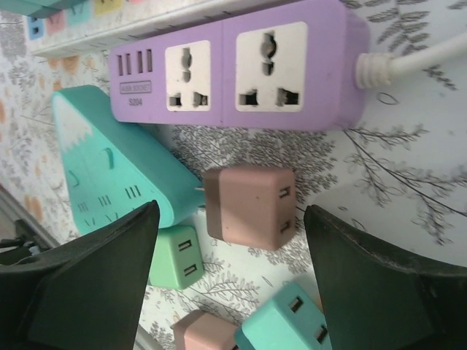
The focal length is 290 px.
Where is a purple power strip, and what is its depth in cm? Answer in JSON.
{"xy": [323, 102], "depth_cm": 10.8}
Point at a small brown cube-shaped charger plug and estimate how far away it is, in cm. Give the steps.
Position in the image: (250, 198)
Opposite edges: (206, 207), (295, 207)
Apparent size = 295 - 206 = 89 px
Physical size: about 4.8 cm
Distance = focal length * physical size / apparent size = 290 * 4.8 / 89 = 15.6 cm
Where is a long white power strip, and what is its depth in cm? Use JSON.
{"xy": [96, 25], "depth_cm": 19.5}
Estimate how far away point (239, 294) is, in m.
0.194
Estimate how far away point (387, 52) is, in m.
0.118
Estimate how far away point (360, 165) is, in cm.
13.2
